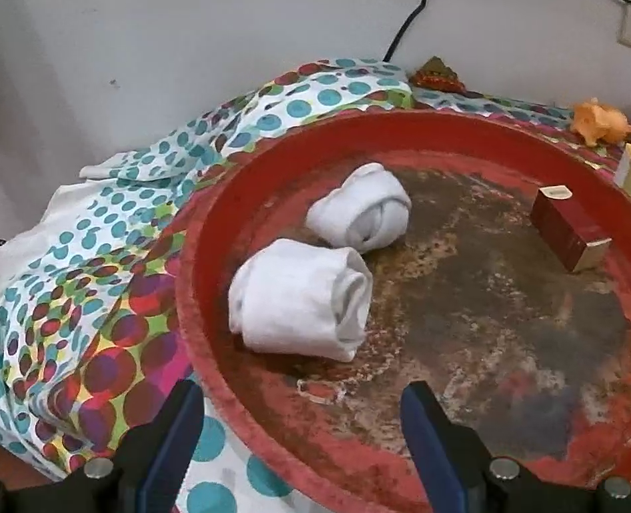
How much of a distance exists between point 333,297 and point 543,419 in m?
0.130

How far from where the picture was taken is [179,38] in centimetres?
52.3

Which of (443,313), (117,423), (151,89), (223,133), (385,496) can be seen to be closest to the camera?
(385,496)

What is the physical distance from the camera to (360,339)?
0.214 m

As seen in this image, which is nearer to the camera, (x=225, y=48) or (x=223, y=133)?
(x=223, y=133)

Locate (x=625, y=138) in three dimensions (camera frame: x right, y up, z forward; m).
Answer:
(0.385, 0.151, 0.384)

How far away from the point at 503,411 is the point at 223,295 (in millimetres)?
170

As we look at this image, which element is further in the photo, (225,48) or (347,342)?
(225,48)

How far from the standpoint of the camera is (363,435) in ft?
0.590

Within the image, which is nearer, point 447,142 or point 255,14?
point 447,142

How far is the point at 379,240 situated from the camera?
248mm

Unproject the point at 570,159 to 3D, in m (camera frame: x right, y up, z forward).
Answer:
(0.214, 0.083, 0.289)

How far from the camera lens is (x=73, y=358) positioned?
0.300 meters

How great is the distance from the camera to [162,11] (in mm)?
493

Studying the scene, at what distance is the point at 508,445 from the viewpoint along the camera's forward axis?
0.557ft

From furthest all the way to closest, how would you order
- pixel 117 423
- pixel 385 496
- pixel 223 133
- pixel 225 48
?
1. pixel 225 48
2. pixel 223 133
3. pixel 117 423
4. pixel 385 496

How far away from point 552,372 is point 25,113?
0.996m

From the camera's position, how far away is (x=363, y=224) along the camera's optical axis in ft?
0.792

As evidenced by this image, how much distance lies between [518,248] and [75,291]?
0.410 metres

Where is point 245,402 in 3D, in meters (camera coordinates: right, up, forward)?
(-0.034, -0.071, 0.190)

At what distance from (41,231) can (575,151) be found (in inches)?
28.36

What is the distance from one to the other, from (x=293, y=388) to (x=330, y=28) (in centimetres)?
45.1

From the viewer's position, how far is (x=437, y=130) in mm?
342
